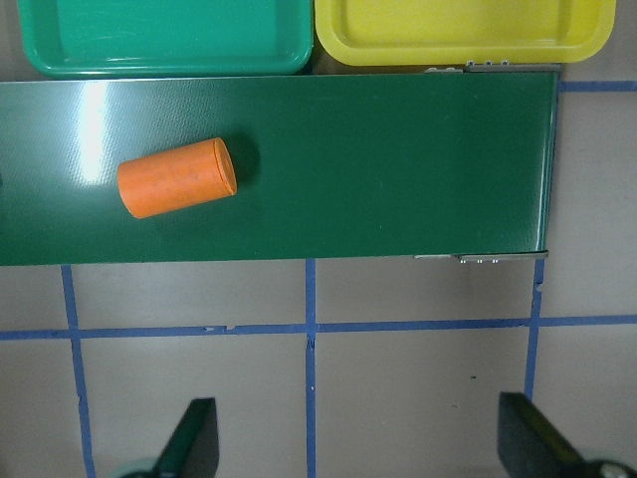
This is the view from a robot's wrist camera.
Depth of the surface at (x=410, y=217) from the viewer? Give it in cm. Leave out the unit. 39.4
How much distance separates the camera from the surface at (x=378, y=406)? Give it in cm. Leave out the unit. 51.0
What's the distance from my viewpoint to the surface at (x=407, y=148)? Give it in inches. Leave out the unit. 15.1
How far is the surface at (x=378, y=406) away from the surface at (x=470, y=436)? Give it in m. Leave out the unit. 0.112
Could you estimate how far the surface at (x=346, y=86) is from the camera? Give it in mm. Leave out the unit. 373
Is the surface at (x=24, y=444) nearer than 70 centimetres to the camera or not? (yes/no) yes
